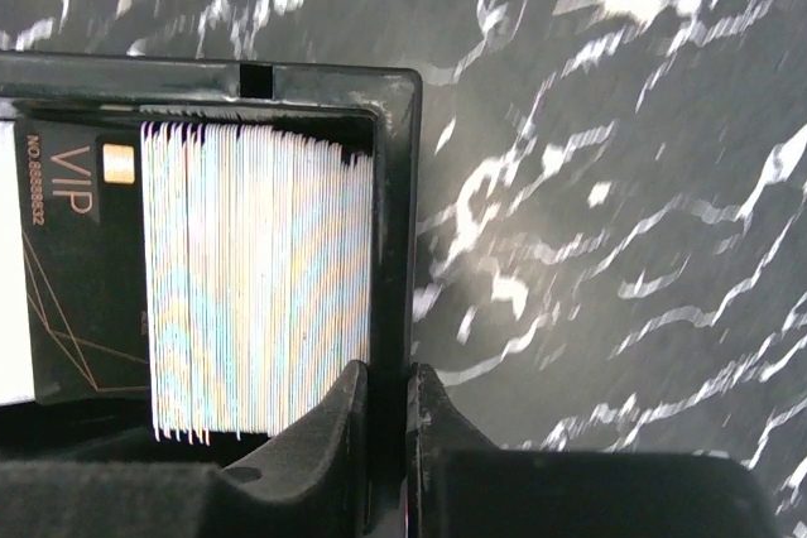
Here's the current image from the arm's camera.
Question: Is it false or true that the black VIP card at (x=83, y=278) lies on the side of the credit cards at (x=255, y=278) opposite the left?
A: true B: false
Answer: B

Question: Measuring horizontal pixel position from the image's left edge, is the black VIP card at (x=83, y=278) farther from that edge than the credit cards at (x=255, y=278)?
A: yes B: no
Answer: B

